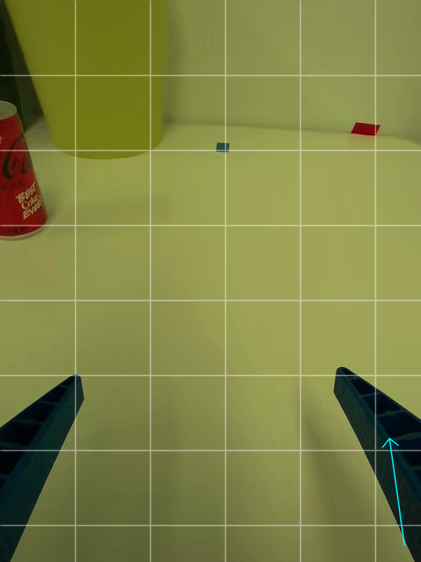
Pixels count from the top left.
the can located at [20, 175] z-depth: 27.9cm
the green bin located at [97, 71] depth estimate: 38.5cm
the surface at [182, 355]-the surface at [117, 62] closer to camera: The surface at [182, 355]
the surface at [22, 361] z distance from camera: 21.5cm
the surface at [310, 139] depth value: 57.0cm
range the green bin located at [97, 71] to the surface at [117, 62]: 2.5cm
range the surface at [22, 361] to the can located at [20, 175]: 15.6cm
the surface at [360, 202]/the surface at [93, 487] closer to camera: The surface at [93, 487]
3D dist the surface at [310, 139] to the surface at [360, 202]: 21.8cm
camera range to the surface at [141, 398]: 20.0cm
